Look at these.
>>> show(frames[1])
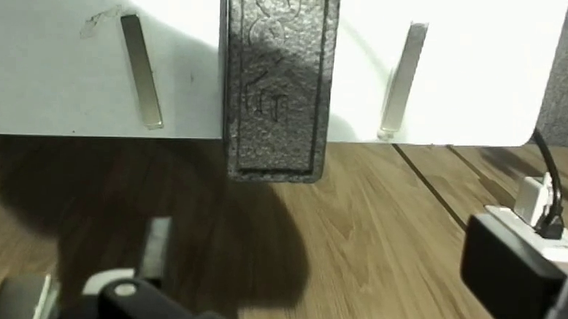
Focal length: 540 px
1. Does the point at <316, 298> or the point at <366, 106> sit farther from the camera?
the point at <316, 298>
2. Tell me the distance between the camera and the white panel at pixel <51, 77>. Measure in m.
0.285 m
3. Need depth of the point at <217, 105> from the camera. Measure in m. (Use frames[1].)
0.293 m
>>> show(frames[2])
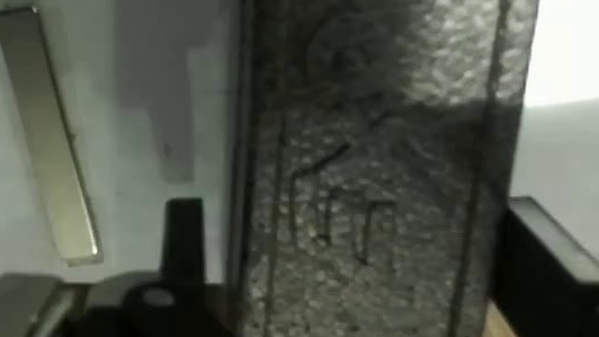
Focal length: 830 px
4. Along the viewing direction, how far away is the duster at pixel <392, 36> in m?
0.141 m
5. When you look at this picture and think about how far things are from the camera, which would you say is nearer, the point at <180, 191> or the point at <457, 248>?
the point at <457, 248>
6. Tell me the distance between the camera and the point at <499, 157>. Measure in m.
0.150 m
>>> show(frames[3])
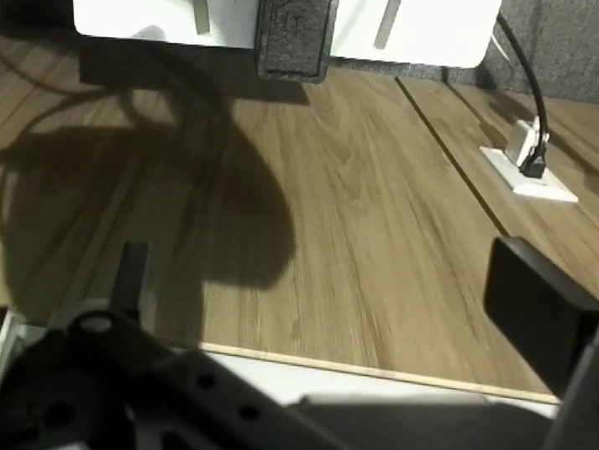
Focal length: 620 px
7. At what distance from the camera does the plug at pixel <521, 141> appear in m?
0.888 m
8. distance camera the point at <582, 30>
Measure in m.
1.237 m
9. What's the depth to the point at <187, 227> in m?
0.614 m
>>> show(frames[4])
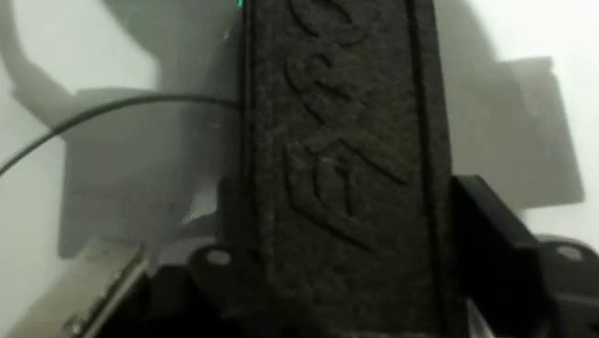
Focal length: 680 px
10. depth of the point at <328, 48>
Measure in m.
0.169 m
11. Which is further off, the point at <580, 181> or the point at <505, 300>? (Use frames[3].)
the point at <580, 181>
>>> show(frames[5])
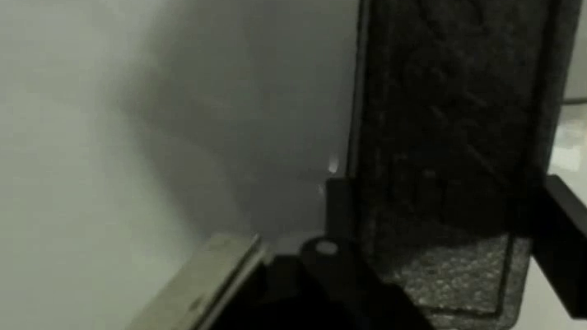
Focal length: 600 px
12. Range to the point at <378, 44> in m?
0.140 m
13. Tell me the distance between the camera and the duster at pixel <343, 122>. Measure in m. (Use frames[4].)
0.162 m
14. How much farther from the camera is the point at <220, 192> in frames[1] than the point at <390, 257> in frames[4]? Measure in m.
0.589 m
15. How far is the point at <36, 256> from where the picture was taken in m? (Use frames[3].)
0.523 m
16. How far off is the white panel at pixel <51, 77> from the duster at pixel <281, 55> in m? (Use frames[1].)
0.132 m
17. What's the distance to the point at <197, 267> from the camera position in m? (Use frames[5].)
0.115 m
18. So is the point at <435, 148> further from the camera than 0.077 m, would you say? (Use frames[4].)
yes
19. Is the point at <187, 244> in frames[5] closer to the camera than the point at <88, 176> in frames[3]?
yes
